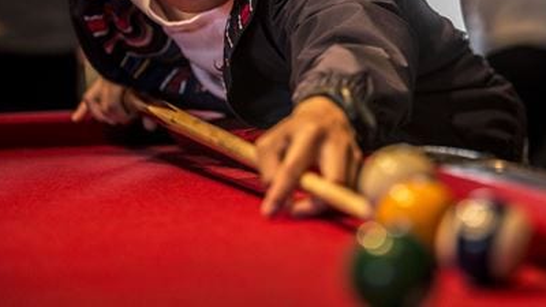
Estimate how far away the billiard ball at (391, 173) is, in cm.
123.9
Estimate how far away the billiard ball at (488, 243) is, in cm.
101.5
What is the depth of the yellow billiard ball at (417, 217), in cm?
112.0
